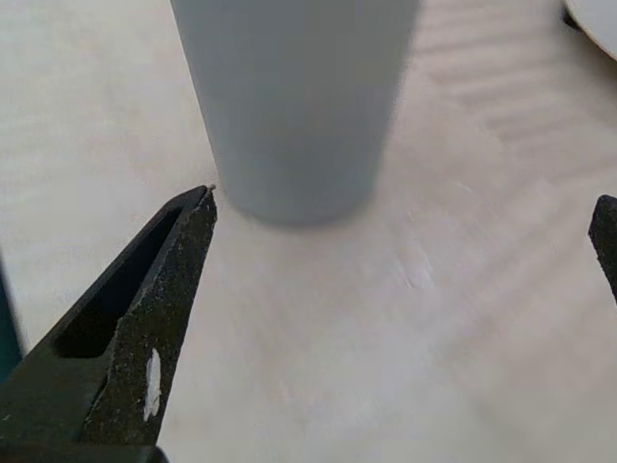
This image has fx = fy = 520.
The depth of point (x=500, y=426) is 0.144 metres.
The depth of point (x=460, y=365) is 0.156 metres.
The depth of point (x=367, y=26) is 0.130 metres.
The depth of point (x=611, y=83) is 0.248 metres.
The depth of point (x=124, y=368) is 0.083 metres.
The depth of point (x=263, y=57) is 0.134 metres.
